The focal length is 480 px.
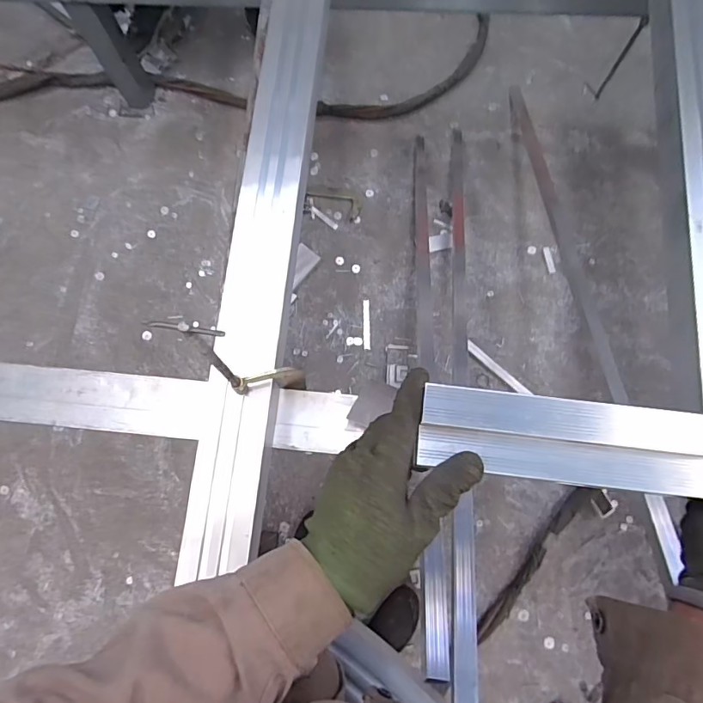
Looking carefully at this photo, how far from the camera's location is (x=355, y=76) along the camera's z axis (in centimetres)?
169.1

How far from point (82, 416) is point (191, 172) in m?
1.04

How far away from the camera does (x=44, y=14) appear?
5.627 ft

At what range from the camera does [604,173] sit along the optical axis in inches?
62.10

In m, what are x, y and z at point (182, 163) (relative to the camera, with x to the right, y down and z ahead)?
(-0.560, -0.623, 1.593)

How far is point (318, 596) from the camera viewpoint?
32.2 cm

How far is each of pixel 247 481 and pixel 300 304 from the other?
2.671 feet

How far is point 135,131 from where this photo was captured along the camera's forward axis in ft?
5.36

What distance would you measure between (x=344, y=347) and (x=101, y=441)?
740 millimetres

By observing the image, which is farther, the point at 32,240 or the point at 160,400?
the point at 32,240

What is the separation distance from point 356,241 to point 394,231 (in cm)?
12.6

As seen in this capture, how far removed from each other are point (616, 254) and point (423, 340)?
3.161ft

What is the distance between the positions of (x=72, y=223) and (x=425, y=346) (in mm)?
1303

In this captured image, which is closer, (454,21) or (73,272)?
(73,272)

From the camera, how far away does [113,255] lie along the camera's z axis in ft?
4.96

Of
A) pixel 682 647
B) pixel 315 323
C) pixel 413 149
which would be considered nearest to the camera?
pixel 682 647

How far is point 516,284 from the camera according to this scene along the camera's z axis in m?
1.47

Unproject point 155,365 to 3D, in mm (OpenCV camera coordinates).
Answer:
(-585, 42, 1437)

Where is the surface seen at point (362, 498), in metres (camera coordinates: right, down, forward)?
(0.008, 0.102, 0.335)

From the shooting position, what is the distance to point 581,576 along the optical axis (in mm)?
1238

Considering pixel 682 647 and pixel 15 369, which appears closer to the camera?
pixel 682 647

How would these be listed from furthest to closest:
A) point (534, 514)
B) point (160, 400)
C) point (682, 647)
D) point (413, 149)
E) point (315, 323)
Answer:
point (413, 149) > point (315, 323) > point (534, 514) > point (160, 400) > point (682, 647)

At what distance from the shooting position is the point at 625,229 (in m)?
1.53
